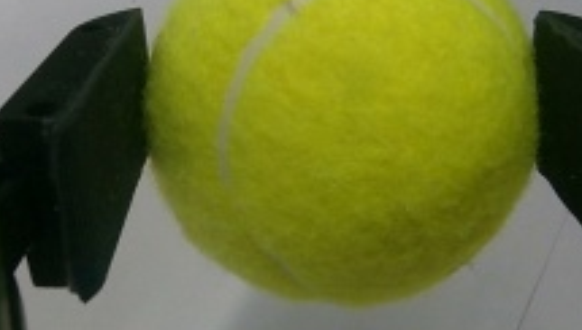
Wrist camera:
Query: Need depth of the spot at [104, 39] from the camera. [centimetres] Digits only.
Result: 8.9
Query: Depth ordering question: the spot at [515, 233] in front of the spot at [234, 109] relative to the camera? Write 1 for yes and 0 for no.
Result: 0
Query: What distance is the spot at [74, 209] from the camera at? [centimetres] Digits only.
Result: 7.6
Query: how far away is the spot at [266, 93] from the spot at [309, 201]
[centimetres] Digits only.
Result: 1.4
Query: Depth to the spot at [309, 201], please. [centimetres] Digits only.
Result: 7.1
